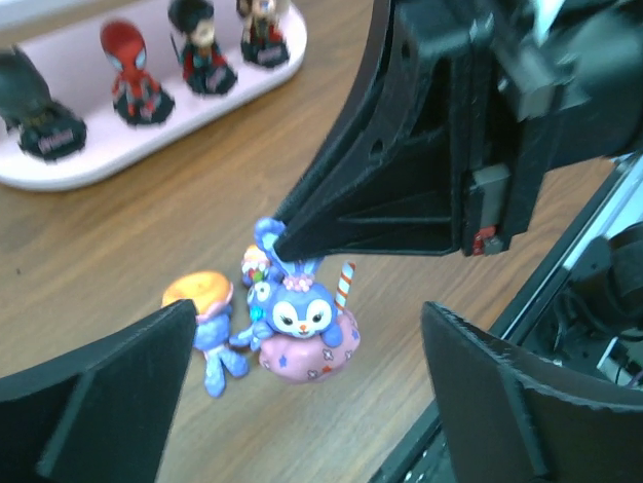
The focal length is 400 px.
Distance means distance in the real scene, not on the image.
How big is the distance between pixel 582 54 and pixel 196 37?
0.358 metres

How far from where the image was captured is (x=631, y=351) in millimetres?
409

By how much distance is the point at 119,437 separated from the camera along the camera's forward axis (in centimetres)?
9.3

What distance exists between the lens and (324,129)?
18.84 inches

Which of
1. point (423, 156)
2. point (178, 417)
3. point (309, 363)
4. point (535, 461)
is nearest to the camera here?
point (535, 461)

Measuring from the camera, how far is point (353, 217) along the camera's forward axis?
0.164m

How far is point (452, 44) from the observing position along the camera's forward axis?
0.307 ft

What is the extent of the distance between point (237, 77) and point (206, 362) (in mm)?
307

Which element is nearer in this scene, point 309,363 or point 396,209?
point 396,209

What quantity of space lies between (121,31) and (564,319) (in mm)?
495

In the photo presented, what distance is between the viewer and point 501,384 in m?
0.081

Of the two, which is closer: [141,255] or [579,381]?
[579,381]

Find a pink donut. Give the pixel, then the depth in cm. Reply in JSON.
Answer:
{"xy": [311, 359], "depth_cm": 20.0}

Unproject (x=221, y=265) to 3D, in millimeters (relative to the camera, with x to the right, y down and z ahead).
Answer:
(-96, 23, 388)

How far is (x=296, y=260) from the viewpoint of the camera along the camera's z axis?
188 millimetres

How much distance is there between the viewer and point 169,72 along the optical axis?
1.443 ft

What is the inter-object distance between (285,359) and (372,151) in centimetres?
11.8

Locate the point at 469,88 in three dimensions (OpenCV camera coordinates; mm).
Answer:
(39, -40, 103)
